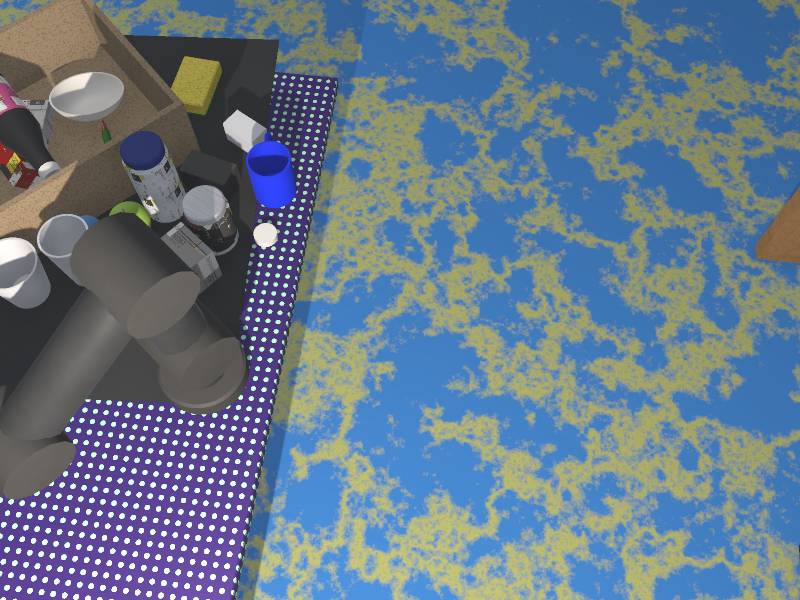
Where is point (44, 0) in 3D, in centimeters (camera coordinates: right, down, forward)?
(-100.9, -85.0, 238.1)

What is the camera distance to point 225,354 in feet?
3.444

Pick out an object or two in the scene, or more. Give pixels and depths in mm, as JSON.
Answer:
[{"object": "cup", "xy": [17, 270], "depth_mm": 1217}, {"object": "mug", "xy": [270, 164], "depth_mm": 1288}]

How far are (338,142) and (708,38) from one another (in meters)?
1.070

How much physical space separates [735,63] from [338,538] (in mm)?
1632

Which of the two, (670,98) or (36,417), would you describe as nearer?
(36,417)

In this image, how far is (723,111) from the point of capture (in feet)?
7.238

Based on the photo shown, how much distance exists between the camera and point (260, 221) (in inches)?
50.28

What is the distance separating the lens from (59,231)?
117.5 centimetres

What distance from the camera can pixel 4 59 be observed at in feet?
4.327

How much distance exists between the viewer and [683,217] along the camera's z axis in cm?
206.3

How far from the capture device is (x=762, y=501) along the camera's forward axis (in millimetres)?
1757

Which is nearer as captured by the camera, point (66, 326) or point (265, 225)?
point (66, 326)

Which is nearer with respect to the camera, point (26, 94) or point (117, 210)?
point (117, 210)

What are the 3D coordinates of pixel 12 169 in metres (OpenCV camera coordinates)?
(-0.571, -0.192, 1.236)

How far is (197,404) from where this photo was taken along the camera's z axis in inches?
43.70

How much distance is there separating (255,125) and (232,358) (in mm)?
416

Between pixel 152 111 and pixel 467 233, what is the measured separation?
0.897 metres
